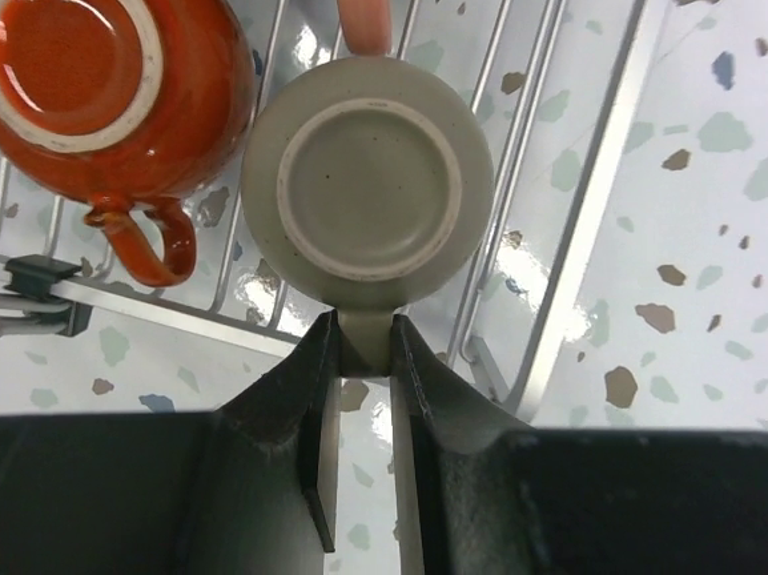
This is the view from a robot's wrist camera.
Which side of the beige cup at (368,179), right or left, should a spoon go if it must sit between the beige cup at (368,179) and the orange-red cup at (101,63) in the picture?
left

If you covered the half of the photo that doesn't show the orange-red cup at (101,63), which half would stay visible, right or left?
left

